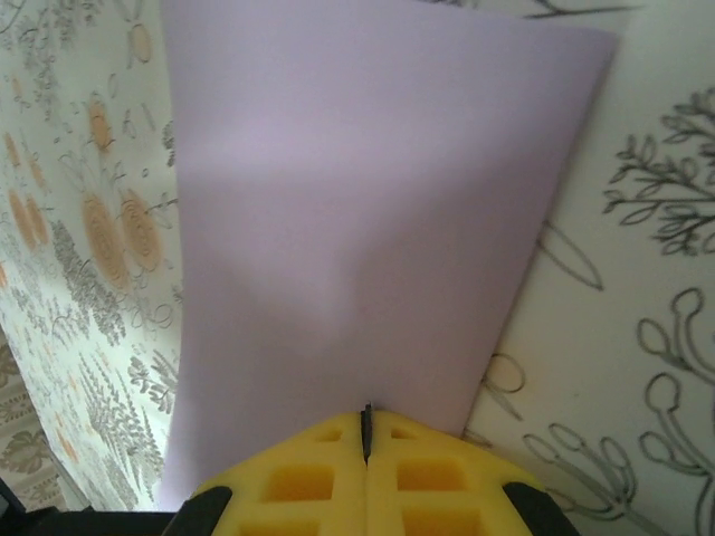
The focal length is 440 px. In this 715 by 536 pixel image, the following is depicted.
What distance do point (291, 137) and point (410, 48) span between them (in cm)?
3.2

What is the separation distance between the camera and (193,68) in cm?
10.1

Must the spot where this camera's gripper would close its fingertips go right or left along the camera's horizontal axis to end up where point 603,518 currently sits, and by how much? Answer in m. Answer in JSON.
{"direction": "right", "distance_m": 0.036}

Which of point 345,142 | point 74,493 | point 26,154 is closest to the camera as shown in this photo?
point 345,142

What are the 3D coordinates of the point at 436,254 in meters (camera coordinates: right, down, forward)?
(0.012, -0.002, 0.071)

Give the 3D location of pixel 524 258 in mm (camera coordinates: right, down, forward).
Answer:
(23, -1, 61)

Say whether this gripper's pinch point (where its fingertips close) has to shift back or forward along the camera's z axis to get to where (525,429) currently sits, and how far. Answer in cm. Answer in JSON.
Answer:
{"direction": "back", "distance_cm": 2.4}

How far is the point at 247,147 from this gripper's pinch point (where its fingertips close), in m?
0.067

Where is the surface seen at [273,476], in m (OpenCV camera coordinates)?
(-0.014, 0.033, 0.069)

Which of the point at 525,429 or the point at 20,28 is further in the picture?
the point at 20,28

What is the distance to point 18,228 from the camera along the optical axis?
11.57 inches

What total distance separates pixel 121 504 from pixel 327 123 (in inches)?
15.78

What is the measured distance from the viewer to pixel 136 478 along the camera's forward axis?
0.280 m

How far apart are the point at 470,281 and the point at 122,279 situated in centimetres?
16.1

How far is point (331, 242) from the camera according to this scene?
0.087m

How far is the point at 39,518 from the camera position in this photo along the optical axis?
124 mm

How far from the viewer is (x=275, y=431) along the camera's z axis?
0.413 ft

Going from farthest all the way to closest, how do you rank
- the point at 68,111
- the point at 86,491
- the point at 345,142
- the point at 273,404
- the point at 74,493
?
1. the point at 74,493
2. the point at 86,491
3. the point at 68,111
4. the point at 273,404
5. the point at 345,142

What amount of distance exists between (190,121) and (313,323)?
2.33 inches

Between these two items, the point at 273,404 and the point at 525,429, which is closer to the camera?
the point at 525,429

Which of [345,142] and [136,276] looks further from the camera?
[136,276]

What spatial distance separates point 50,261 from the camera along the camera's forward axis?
10.14 inches

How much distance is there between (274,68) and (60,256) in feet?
0.712

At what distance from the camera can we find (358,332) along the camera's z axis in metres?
0.089

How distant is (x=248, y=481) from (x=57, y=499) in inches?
32.10

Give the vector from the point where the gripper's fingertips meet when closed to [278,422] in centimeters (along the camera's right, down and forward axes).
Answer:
(-2.5, 0.8, 3.0)

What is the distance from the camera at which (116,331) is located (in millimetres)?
208
